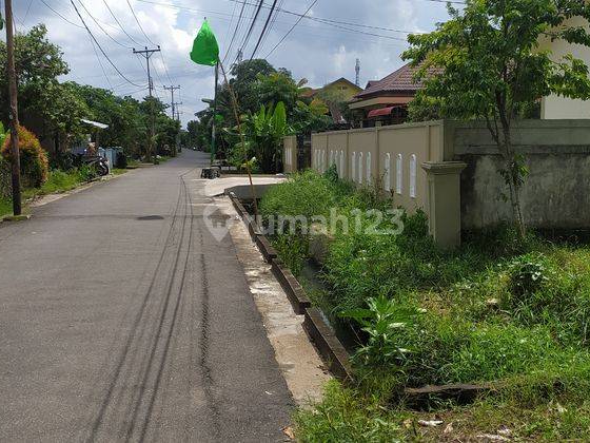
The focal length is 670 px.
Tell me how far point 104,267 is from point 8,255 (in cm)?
209

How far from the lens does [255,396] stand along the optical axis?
507 centimetres

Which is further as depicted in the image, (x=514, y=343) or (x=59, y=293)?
(x=59, y=293)

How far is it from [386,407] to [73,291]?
4898mm

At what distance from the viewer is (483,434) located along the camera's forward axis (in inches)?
168

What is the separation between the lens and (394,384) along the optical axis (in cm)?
500

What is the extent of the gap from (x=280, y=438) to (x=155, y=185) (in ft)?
78.4

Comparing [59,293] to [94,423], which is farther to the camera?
[59,293]

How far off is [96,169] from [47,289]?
2565 cm

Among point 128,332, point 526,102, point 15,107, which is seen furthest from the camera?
point 15,107

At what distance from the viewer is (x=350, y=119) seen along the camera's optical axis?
41.9 m

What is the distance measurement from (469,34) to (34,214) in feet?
39.0

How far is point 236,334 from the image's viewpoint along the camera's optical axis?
6672mm

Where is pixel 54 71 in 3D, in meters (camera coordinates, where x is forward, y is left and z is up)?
(29.04, 10.38, 6.48)

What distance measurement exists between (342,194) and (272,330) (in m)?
9.31

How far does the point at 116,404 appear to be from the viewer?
15.8 ft

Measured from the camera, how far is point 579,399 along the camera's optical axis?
15.1 ft

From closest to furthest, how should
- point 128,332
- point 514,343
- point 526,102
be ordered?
point 514,343 < point 128,332 < point 526,102

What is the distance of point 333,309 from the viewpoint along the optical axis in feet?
26.5

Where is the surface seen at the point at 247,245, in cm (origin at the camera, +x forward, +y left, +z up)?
(1232, 88, -44)

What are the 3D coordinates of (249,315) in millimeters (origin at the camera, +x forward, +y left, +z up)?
(7421, 507, -1043)

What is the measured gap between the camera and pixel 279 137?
32.7 m

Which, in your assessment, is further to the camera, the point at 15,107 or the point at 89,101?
the point at 89,101
